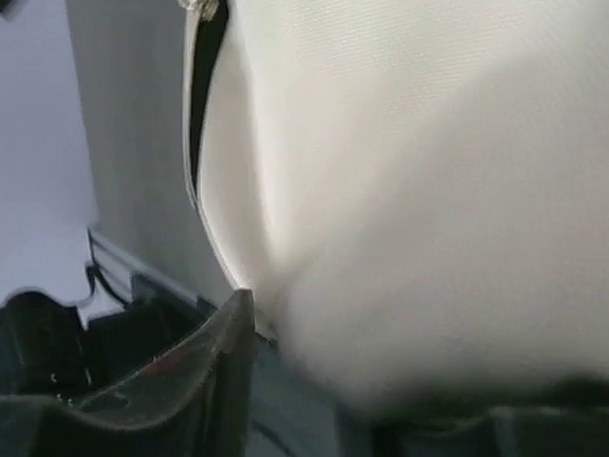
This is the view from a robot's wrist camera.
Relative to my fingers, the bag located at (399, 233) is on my right.
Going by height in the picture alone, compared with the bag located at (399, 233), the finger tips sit lower.
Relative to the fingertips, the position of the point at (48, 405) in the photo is lower.
